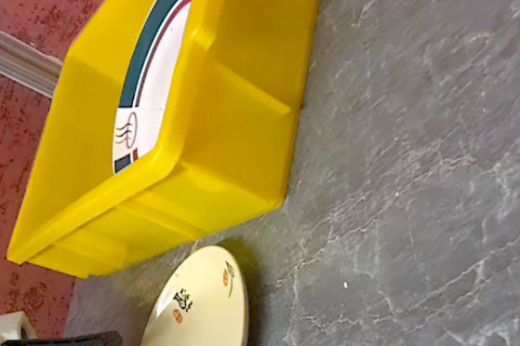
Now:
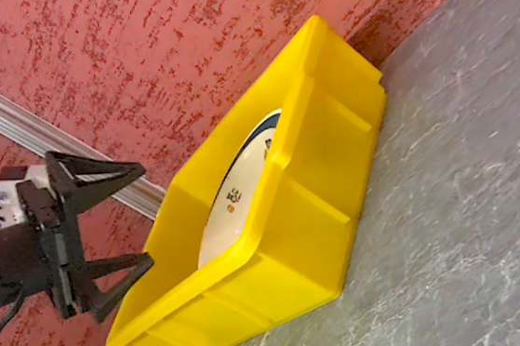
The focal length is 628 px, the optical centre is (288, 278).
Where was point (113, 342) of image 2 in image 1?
[16, 253]
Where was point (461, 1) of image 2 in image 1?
out of view
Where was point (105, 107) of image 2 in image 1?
out of view
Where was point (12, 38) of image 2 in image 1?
out of view
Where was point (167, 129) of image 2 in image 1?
out of view
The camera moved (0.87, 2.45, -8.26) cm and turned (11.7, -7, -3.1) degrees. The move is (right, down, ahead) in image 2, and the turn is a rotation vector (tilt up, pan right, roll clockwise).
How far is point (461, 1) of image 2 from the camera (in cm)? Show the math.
Same point in image 1: out of view, so can't triangulate
Estimated depth ≈ 55.5 cm
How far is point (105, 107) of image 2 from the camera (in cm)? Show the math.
Same point in image 1: out of view, so can't triangulate
Estimated depth ≈ 86.8 cm
